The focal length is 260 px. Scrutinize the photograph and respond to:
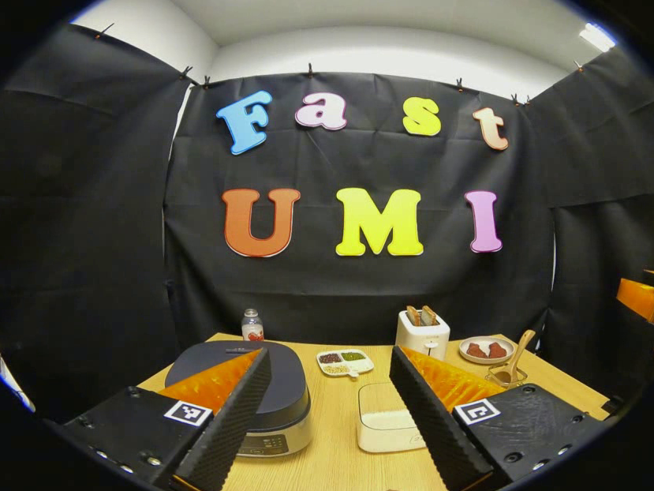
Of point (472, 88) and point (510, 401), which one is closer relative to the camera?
point (510, 401)

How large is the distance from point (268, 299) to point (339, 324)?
0.913 ft

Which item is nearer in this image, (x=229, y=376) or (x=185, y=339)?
(x=229, y=376)

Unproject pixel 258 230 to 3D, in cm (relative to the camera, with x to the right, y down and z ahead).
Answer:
(-25.0, -6.3, 89.2)

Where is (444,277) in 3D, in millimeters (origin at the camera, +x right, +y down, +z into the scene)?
(433, 135, 853)

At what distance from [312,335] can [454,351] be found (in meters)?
0.50

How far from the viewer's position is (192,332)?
888mm

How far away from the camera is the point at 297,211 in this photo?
89.9 cm

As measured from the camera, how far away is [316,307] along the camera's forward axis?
0.89m

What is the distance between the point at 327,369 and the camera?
592 mm

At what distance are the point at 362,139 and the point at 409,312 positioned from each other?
2.406 ft

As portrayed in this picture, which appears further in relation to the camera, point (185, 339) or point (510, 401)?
point (185, 339)

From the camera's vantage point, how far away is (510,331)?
76.0cm

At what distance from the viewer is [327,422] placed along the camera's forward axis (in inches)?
14.59

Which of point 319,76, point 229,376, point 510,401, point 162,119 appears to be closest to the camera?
point 510,401

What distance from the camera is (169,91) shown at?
731mm

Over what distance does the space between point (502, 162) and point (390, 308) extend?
85.6 centimetres

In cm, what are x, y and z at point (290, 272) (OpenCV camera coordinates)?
(-13.0, 11.0, 88.9)

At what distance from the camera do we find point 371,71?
0.92 m

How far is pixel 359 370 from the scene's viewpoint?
0.58m

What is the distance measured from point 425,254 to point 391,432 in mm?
726

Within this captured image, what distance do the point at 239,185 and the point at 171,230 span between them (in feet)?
1.13

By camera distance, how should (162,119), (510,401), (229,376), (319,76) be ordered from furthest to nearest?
(319,76)
(162,119)
(229,376)
(510,401)
